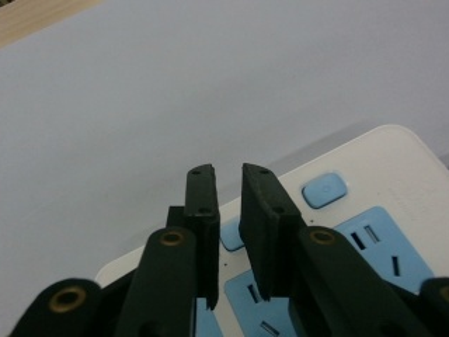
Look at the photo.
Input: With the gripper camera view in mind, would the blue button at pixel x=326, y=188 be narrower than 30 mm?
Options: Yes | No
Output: Yes
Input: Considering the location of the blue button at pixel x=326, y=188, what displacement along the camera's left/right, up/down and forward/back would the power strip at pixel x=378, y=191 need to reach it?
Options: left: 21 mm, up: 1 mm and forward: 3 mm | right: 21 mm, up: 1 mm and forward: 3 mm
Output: left: 21 mm, up: 1 mm and forward: 3 mm
